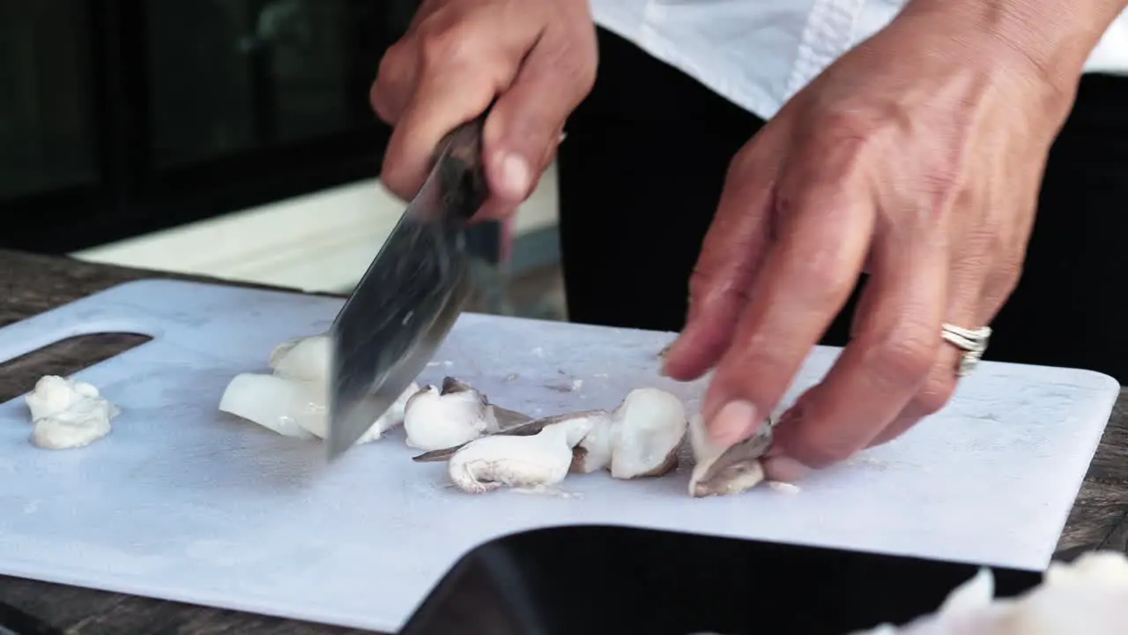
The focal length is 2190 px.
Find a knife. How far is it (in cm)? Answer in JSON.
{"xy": [407, 295], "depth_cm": 79.0}
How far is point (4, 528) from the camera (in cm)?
71.1
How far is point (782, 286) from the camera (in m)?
0.698
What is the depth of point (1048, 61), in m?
0.762
